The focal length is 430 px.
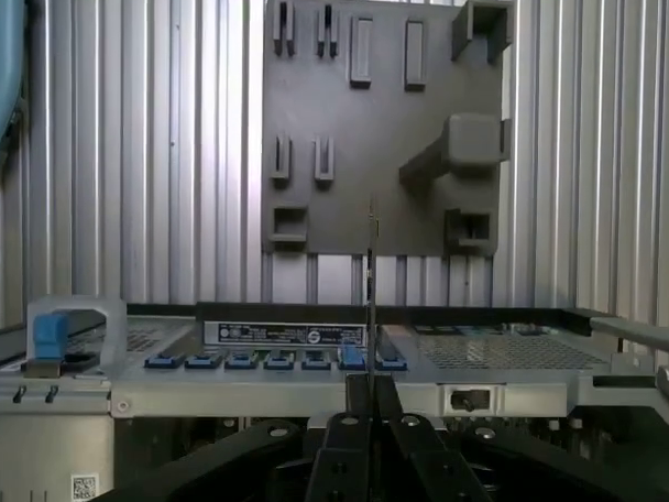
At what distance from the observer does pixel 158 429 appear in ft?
0.88

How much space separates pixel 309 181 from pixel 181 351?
0.561 ft

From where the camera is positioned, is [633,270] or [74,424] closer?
[74,424]

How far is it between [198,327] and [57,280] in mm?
128

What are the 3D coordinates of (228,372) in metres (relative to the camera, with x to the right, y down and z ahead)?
(-0.054, 0.062, 0.221)

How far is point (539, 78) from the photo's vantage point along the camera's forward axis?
391 mm

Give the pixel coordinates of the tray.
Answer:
(381,151)

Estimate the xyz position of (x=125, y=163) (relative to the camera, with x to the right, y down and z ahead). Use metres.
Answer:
(-0.175, -0.073, 0.362)

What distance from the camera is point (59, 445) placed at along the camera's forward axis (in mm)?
202

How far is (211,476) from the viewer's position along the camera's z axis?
8.2 cm

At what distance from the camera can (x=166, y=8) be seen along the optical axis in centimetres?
36.5

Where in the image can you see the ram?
(370, 304)

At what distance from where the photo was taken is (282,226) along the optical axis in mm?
352

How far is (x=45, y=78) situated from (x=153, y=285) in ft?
0.63

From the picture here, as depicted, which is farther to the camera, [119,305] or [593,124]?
[593,124]

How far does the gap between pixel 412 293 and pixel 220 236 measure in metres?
0.17

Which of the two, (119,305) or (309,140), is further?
(309,140)

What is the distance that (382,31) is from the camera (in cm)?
36.9

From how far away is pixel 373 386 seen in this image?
0.14 m
